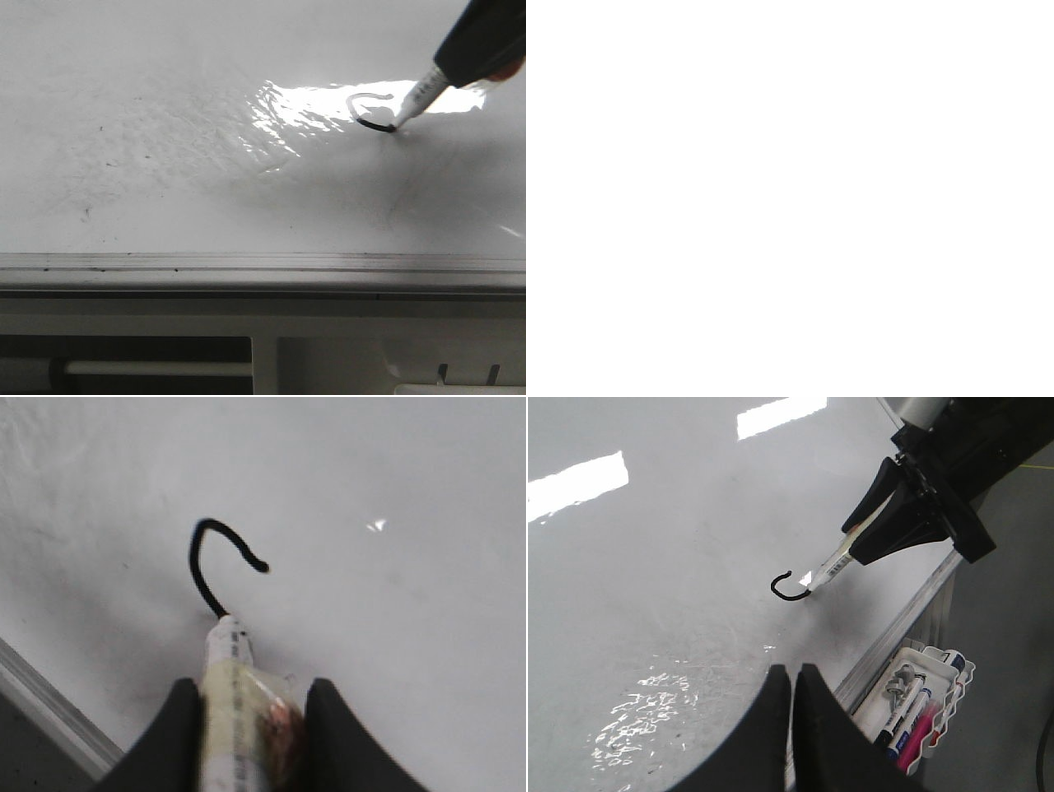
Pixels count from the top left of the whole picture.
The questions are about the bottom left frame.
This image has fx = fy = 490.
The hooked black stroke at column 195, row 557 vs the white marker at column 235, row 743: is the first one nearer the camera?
no
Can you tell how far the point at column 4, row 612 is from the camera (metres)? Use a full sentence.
The range from the camera to the point at column 4, row 612 is 0.213 m.
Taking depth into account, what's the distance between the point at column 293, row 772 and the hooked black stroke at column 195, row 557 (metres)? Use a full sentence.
The actual distance between the point at column 293, row 772 and the hooked black stroke at column 195, row 557 is close to 0.101 m.
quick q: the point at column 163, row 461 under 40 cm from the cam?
yes
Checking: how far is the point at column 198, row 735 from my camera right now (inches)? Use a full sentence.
From where the picture was taken, the point at column 198, row 735 is about 3.9 in away.
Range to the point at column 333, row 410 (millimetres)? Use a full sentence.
The camera is separated from the point at column 333, row 410 by 155 mm.
